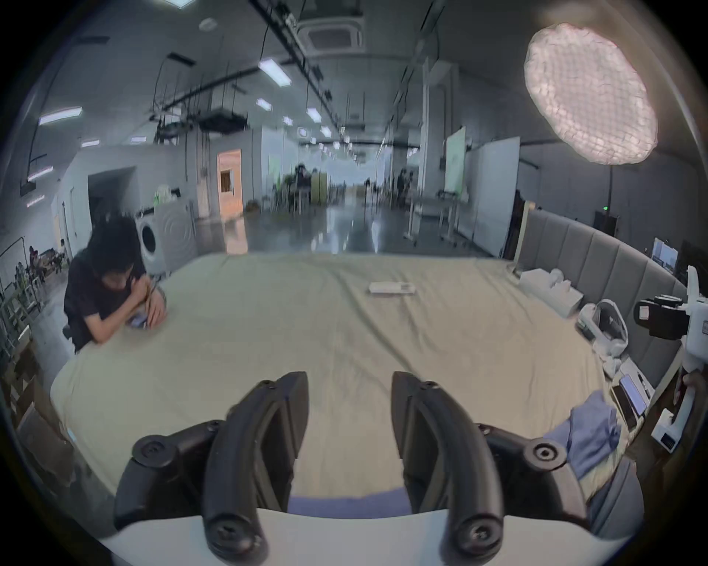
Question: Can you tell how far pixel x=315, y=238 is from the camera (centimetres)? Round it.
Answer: I'd say 336 centimetres.

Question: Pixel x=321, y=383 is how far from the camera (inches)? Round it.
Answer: Roughly 14 inches.

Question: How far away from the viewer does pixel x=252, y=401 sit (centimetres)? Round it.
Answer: Roughly 7 centimetres from the viewpoint.

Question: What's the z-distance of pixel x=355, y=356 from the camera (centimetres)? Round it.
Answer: That's 43 centimetres.

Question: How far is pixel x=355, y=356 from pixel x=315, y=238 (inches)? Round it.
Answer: That's roughly 123 inches.

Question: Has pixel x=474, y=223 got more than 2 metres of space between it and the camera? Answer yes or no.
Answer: Yes.

